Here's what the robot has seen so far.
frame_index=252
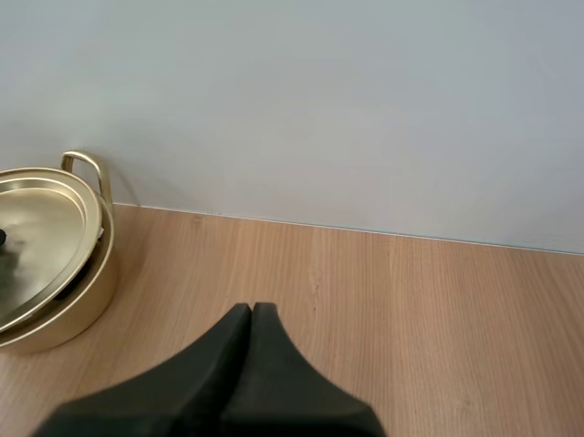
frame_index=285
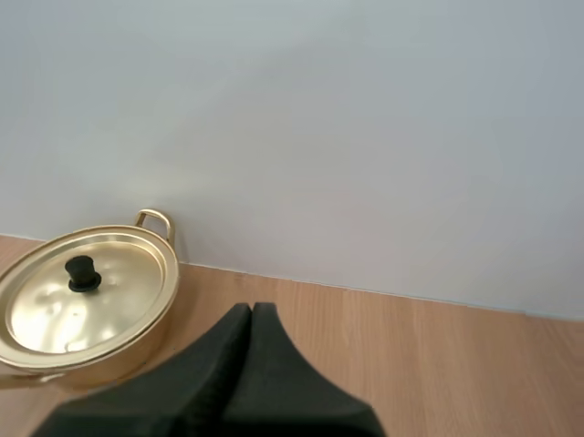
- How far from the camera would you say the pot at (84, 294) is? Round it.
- 32 cm
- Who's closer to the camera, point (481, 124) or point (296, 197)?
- Point (481, 124)
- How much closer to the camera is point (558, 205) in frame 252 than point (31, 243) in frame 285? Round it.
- 15 cm
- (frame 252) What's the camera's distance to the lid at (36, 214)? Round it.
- 31 cm
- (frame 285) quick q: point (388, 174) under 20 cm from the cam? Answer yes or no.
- No
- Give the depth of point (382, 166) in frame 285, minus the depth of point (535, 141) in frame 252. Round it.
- 6 cm
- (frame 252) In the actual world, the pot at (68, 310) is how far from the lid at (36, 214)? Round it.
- 10 cm
